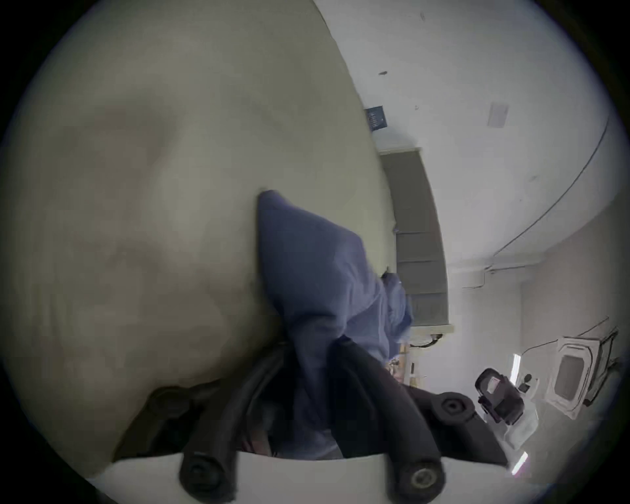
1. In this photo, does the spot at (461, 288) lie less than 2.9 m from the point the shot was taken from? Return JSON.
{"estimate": false}
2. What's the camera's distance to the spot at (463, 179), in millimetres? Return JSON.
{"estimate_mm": 1264}
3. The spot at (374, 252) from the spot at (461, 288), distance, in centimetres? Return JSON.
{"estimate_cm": 563.7}
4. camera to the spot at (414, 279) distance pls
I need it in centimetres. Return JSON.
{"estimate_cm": 83.7}
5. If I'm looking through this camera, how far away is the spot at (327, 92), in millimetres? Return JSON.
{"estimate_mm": 233}
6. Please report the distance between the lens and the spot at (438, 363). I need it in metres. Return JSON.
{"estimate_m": 3.368}
